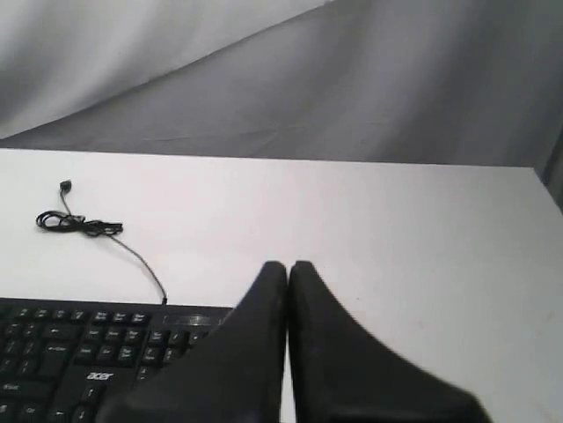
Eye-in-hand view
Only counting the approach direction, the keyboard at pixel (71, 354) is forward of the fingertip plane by 228 millimetres.
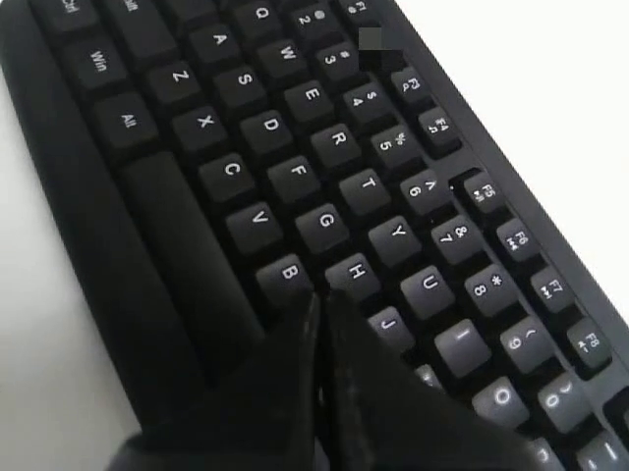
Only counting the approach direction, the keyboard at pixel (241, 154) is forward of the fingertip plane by 54 millimetres.
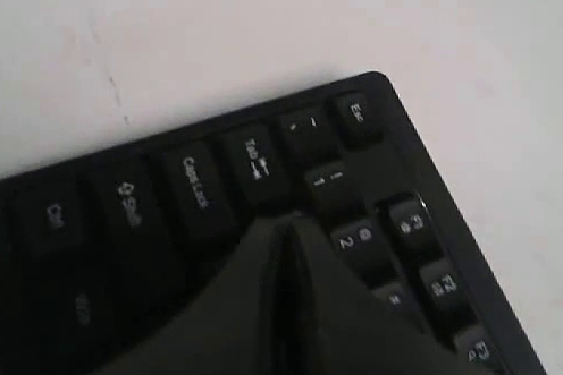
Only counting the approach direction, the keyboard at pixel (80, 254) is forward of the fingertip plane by 24 millimetres.
